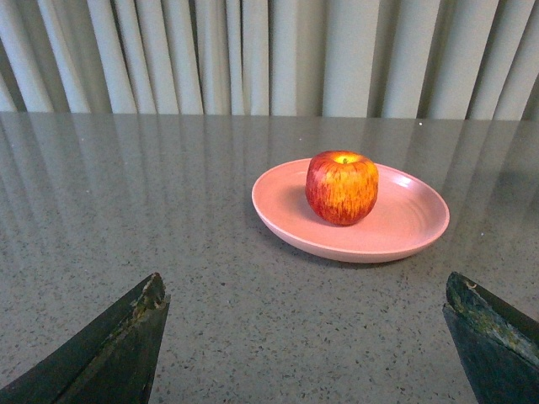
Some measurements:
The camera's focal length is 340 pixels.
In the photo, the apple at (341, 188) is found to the right of the gripper.
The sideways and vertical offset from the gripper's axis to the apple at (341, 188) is 0.056 m right and 0.066 m down.
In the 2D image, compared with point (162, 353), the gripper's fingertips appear higher.
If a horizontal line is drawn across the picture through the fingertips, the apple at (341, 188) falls above it.
